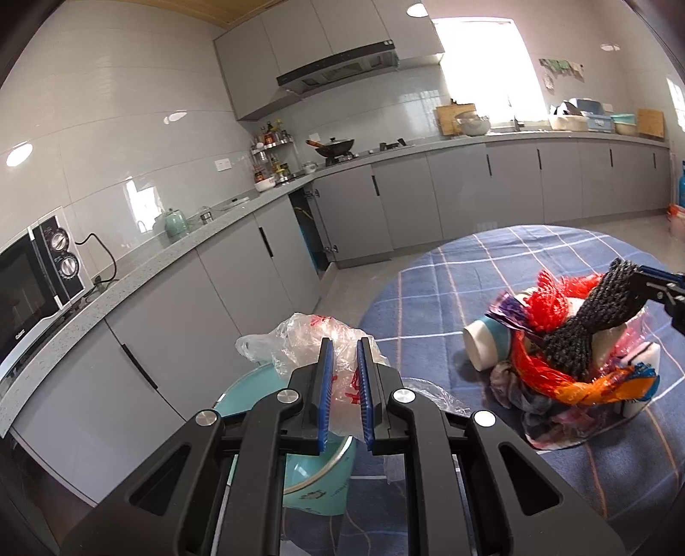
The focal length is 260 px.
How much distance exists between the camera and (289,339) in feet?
0.456

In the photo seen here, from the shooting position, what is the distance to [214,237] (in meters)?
0.843

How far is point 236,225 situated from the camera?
0.969 metres

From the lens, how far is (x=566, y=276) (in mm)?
318

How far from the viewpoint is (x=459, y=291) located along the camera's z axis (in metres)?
0.388

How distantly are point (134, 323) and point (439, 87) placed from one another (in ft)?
8.229

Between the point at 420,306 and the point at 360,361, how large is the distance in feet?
0.976

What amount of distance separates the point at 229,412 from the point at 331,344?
12.90 inches

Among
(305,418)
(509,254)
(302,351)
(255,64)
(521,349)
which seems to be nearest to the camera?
(305,418)

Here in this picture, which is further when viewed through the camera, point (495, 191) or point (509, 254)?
point (495, 191)

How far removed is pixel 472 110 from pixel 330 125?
1242 millimetres

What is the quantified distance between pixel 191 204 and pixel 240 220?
0.692m

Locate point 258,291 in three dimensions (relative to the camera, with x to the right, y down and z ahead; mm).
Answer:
(-350, 41, 1060)

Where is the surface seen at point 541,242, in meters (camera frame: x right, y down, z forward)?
(0.403, -0.078, 0.422)

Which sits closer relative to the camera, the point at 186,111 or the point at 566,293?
the point at 566,293

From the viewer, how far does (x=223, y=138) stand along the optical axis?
1.689 metres

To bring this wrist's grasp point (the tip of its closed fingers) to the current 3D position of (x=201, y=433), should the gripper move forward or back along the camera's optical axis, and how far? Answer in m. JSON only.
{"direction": "back", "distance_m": 0.074}

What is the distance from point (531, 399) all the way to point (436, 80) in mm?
2439

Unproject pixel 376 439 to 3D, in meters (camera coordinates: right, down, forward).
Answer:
(0.009, 0.044, 0.064)

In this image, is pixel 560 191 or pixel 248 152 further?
pixel 248 152

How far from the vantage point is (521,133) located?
128.3cm

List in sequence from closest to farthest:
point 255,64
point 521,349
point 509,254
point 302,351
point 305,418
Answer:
point 305,418 < point 302,351 < point 521,349 < point 509,254 < point 255,64

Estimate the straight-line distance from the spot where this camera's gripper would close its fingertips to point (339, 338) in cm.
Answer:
0.6

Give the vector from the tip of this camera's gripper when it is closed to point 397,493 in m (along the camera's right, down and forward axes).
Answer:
(0.046, 0.142, 0.032)

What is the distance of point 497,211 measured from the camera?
1619 millimetres

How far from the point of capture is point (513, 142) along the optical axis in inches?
52.55

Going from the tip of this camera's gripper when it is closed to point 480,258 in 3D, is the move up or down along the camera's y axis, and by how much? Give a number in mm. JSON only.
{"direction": "up", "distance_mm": 76}
